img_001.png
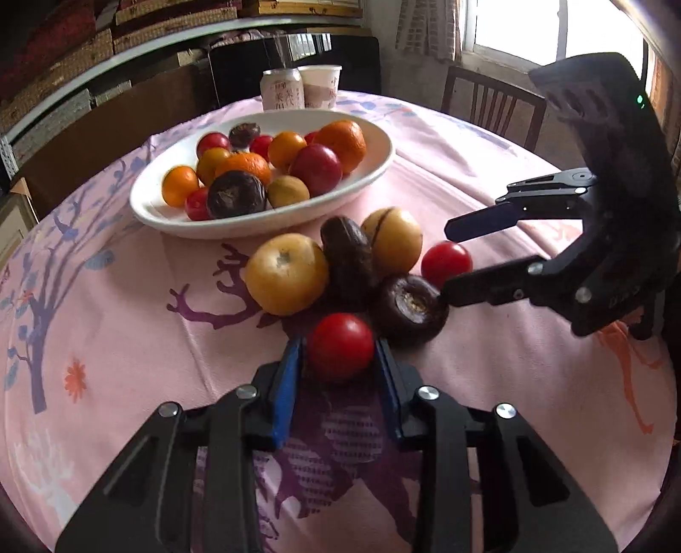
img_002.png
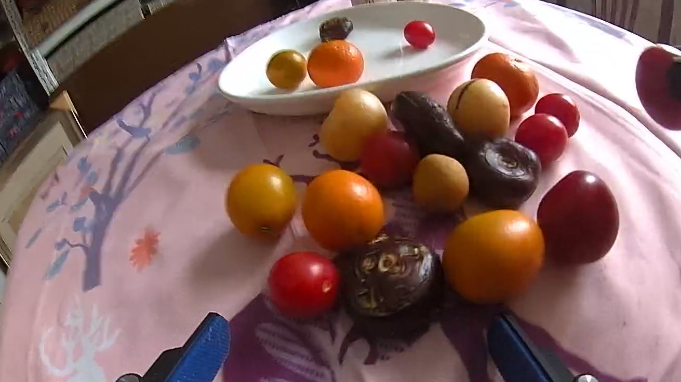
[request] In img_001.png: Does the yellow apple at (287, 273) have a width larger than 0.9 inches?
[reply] yes
